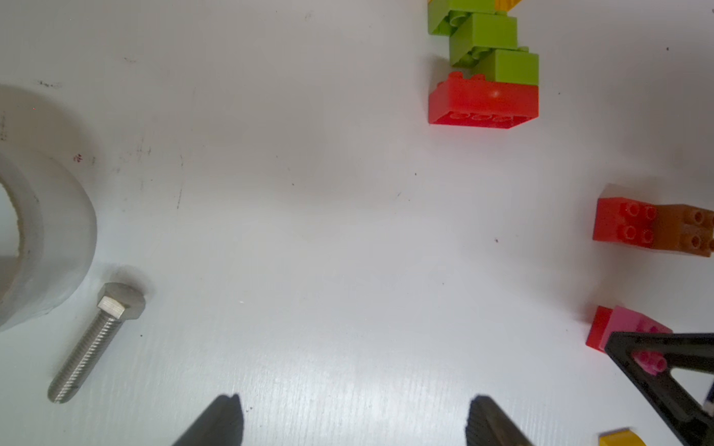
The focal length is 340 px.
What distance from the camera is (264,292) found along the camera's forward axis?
21.8cm

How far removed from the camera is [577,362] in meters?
0.269

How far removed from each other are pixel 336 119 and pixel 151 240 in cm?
13.5

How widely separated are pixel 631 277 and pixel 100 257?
0.382m

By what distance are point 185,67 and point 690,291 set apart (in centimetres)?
42.3

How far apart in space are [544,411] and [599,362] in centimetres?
5.9

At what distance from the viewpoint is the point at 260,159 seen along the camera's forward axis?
0.217 m

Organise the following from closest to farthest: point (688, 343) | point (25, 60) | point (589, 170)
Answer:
point (25, 60), point (688, 343), point (589, 170)

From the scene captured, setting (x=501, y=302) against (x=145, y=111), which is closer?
(x=145, y=111)

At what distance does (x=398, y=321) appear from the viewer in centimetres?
23.7

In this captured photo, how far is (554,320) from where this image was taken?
26.4 centimetres

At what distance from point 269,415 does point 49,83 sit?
0.225 meters

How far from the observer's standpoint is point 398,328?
0.237 m

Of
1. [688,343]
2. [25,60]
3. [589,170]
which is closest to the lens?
[25,60]

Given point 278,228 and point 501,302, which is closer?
point 278,228

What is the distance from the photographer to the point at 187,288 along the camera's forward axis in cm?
20.8

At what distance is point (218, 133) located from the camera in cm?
21.1

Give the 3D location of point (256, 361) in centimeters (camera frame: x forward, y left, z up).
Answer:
(21.8, 6.4, -8.2)

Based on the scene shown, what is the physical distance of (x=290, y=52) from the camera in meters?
0.220

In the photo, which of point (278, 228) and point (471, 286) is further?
point (471, 286)

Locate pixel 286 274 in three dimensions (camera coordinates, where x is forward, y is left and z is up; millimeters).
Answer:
(221, 46, -31)

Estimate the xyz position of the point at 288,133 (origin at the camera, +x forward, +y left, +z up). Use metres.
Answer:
(0.220, 0.044, 0.054)

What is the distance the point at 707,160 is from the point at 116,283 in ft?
1.500
